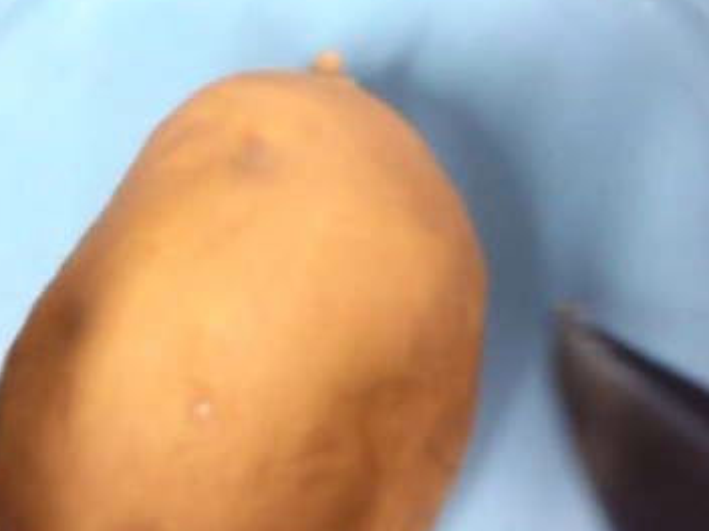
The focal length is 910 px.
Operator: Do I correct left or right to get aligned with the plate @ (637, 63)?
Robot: Right.
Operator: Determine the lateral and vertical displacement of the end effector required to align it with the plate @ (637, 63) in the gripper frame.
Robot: 64 millimeters right; 32 millimeters up.
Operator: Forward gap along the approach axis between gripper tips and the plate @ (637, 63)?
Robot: 33 millimeters.
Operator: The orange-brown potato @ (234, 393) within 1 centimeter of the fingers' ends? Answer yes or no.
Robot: No.
